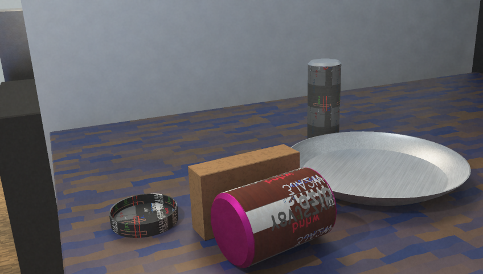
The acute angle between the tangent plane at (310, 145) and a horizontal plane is 43 degrees.
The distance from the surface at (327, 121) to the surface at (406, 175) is 170 mm.
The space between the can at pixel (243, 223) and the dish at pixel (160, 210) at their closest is 68 mm.
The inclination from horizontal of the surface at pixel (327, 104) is 90 degrees.
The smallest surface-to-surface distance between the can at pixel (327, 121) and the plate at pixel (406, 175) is 16 mm.
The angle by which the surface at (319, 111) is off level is 90 degrees.
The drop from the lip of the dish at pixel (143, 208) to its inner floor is 12 mm.
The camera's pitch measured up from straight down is 71 degrees.
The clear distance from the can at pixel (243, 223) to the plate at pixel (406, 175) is 45 mm.
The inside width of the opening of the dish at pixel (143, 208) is 75 mm.
